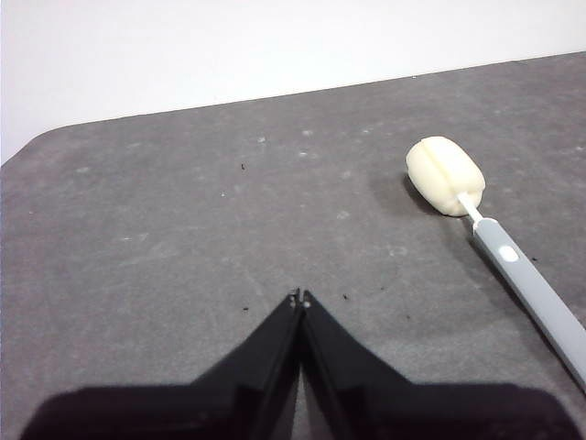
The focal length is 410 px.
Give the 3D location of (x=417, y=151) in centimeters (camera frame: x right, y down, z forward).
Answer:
(10.8, -6.3, 38.2)

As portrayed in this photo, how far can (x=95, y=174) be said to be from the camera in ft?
1.72

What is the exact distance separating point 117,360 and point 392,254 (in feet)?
0.69

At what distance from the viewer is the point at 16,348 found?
11.33 inches

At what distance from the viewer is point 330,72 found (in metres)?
0.73

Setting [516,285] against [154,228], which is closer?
[516,285]

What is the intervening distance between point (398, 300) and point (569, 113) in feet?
1.37

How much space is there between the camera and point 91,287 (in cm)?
33.6

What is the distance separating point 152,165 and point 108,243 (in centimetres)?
17.0

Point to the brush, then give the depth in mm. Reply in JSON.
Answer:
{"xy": [491, 237], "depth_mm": 306}

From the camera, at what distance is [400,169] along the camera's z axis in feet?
1.49

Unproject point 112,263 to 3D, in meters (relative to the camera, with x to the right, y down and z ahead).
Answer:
(-0.162, 0.037, 0.360)

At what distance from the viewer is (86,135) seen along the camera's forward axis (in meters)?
0.66

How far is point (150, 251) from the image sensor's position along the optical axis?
37.1 centimetres

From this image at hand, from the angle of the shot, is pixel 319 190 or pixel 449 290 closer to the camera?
pixel 449 290

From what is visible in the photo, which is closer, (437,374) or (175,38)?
(437,374)

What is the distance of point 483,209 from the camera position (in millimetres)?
374

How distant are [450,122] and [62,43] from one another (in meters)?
0.59
